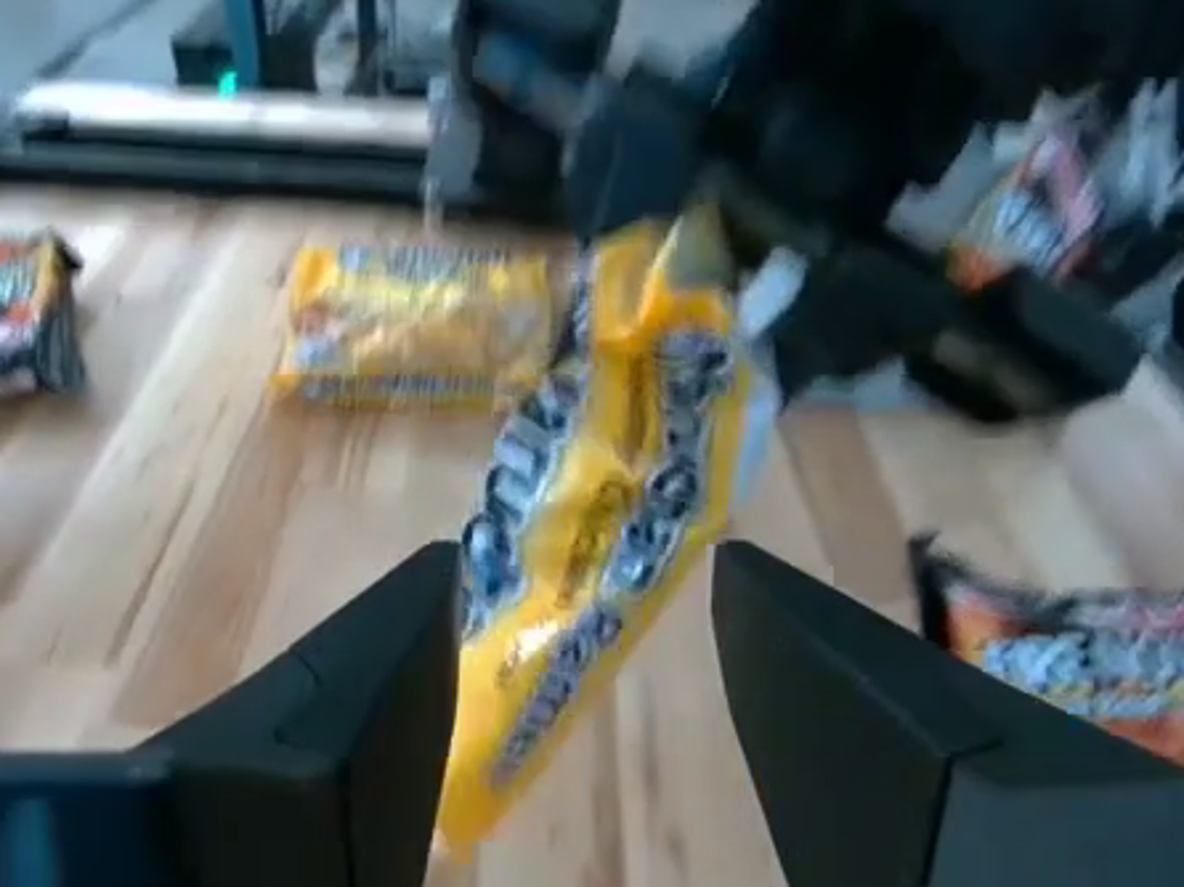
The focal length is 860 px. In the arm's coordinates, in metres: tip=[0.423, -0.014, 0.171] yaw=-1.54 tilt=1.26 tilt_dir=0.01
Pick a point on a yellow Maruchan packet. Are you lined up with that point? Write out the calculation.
Yellow Maruchan packet: pixel (418, 333)
Where the gripper would land if lowered straight down: (581, 714)
Gap right in the picture: about -0.053 m
Gap up in the picture: about 0.282 m
Picture right, in the arm's axes = (cos(yaw), sin(yaw)) = (cos(-1.54), sin(-1.54)) = (0.031, -1.000)
Picture up, in the arm's axes = (-sin(yaw), cos(yaw)) = (1.000, 0.031)
Move = gap right * picture right + gap up * picture up = -0.053 * (0.031, -1.000) + 0.282 * (1.000, 0.031) = (0.280, 0.062) m
Target = tip + move = (0.423, -0.014) + (0.280, 0.062) = (0.703, 0.048) m
Distance to move = sqrt(0.280^2 + 0.062^2) = 0.287 m
Lined up (within 0.02 m)? 0.287 >= 0.02, so no
